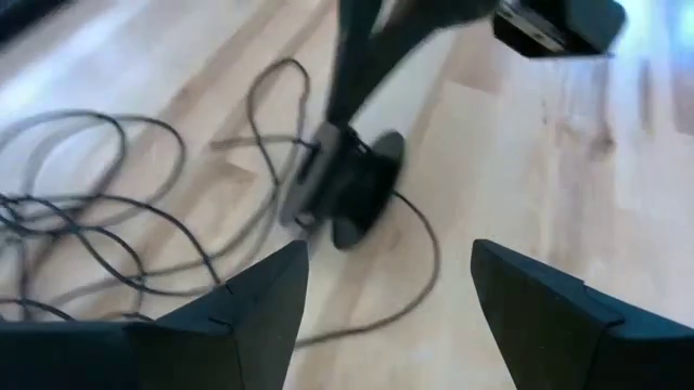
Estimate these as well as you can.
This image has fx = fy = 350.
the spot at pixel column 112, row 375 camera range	0.04 m
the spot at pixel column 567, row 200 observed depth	0.23 m
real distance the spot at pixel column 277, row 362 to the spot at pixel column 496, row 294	0.06 m
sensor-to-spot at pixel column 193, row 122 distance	0.24 m
